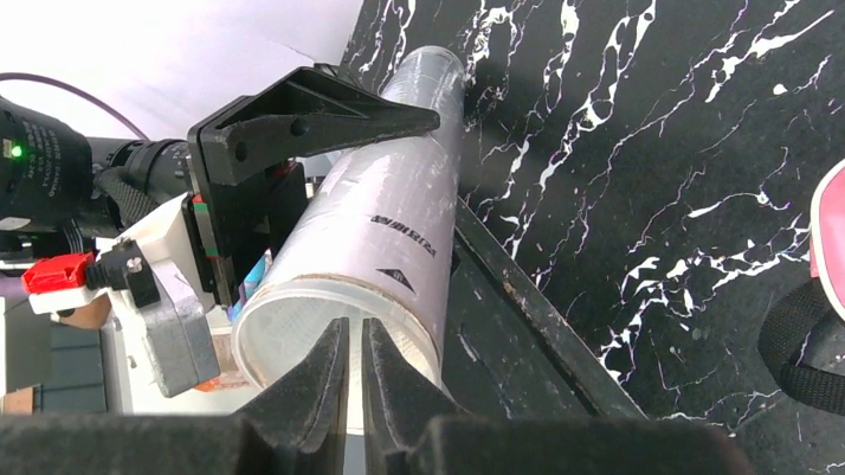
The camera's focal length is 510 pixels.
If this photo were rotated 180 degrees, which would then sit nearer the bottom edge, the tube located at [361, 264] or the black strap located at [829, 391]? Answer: the tube
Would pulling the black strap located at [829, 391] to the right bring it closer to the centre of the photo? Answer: no
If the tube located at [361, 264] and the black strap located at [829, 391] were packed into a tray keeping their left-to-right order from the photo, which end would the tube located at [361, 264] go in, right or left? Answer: left
